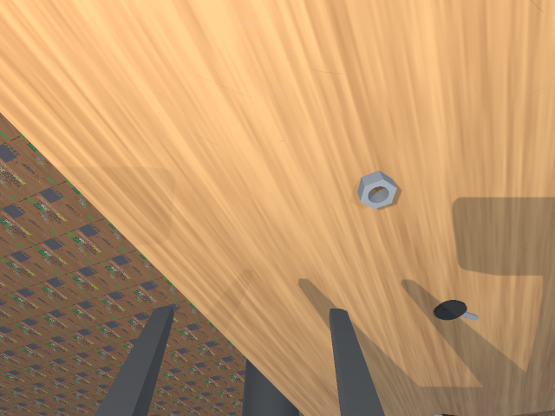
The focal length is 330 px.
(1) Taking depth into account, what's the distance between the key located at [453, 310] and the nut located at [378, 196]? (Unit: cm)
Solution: 15.3
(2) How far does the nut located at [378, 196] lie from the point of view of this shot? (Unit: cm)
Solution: 20.3
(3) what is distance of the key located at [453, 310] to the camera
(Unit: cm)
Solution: 28.1
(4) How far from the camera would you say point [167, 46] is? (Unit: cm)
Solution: 15.3
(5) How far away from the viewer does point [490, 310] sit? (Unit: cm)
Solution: 28.6
